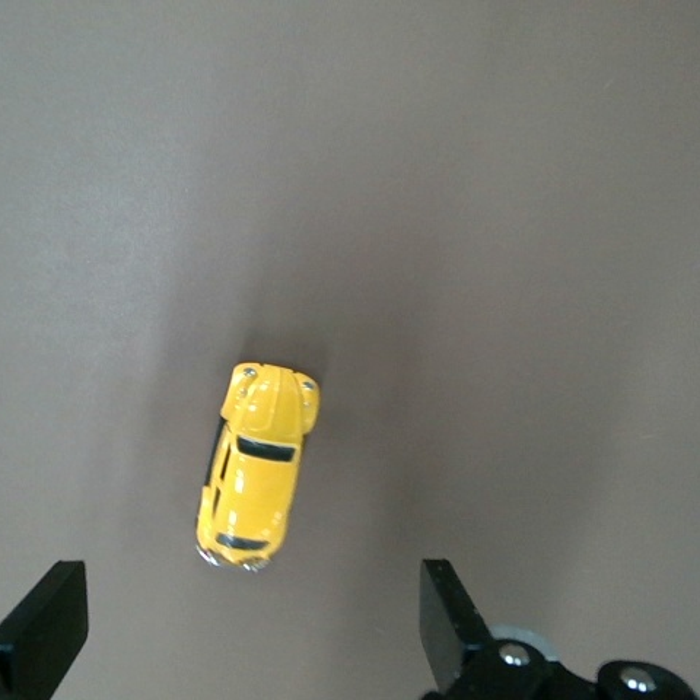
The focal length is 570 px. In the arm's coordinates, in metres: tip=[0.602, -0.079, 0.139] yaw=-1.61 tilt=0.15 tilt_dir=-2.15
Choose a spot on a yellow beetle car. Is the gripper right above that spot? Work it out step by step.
Yellow beetle car: pixel (271, 401)
Spot straight below the gripper: (238, 445)
Error right in the image ≈ 0.017 m
Error up in the image ≈ 0.020 m
Image right, in the arm's axes = (cos(yaw), sin(yaw)) = (cos(-1.61), sin(-1.61)) = (-0.039, -0.999)
Image up, in the arm's axes = (-sin(yaw), cos(yaw)) = (0.999, -0.039)
Move = error right × image right + error up × image up = 0.017 × (-0.039, -0.999) + 0.020 × (0.999, -0.039) = (0.019, -0.018) m
Target = tip + move = (0.602, -0.079) + (0.019, -0.018) = (0.621, -0.097) m
Distance to move = √(0.019² + (-0.018)²) = 0.026 m
Lined up (within 0.02 m)? 0.026 ≥ 0.02, so no
